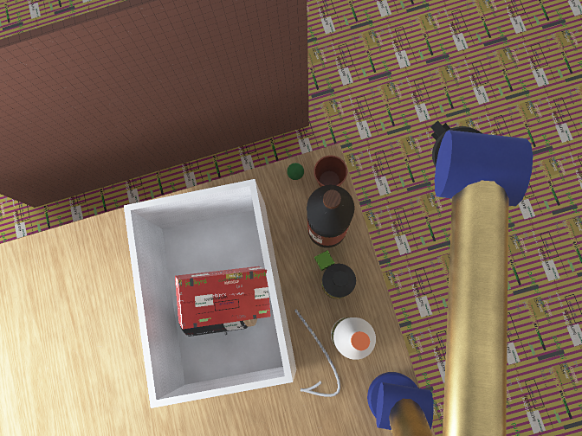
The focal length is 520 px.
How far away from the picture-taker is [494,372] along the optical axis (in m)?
0.556

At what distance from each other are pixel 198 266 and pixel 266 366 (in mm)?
269

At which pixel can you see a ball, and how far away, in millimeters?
(295,171), 1181 millimeters

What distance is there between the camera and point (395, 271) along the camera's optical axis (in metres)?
1.815

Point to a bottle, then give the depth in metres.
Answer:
(354,338), 0.853 metres

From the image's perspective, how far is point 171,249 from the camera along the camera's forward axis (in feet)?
3.923

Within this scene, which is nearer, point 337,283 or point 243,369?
point 337,283

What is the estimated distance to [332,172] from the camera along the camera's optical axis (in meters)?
1.214

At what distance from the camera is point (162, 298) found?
1092 millimetres

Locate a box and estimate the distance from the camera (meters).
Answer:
(222,297), 0.935 meters

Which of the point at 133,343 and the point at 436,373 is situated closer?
the point at 133,343

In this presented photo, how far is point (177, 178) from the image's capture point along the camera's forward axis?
1909mm

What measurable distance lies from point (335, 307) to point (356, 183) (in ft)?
2.620

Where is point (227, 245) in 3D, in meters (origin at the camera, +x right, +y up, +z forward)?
(-0.147, -0.063, 1.192)

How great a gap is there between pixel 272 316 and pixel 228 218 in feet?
0.807

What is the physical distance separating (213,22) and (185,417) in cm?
86.9

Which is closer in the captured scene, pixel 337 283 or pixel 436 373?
pixel 337 283

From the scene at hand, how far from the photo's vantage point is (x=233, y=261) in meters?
1.185

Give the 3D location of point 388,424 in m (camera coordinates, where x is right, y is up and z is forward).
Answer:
(0.177, -0.376, 0.955)

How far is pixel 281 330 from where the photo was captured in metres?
0.940
